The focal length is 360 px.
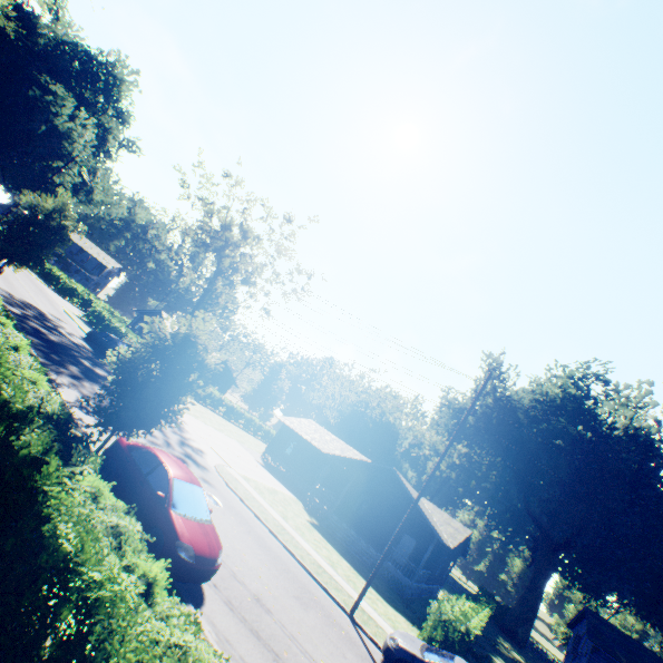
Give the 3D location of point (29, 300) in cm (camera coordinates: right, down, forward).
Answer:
(-2476, -248, 2922)

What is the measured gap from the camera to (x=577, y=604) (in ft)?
229

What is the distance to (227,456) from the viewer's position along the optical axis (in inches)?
1045

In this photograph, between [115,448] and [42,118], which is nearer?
[115,448]

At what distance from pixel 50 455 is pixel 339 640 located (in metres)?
10.8

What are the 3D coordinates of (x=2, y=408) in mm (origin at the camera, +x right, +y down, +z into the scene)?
(-6489, 1535, 6993)

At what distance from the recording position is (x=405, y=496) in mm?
26813

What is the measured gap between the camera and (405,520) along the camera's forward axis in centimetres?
1497

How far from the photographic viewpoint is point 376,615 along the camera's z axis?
1581cm

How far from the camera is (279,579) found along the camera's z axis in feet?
40.7

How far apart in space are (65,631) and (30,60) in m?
51.1

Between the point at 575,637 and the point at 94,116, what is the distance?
73.5 m

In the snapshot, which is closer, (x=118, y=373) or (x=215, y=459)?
(x=118, y=373)

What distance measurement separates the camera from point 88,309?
159ft

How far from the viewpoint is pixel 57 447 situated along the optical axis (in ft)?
20.7

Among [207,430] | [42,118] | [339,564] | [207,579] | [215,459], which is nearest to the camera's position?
[207,579]

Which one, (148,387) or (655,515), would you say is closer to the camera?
(148,387)

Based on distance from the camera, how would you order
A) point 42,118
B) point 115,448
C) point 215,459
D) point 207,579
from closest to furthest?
point 207,579
point 115,448
point 215,459
point 42,118

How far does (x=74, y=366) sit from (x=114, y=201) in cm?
3701

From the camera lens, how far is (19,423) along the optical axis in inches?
251

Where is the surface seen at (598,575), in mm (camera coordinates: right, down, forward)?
(29865, 27370, 39368)

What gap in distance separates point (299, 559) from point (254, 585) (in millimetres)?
5477

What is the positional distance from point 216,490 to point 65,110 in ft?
132
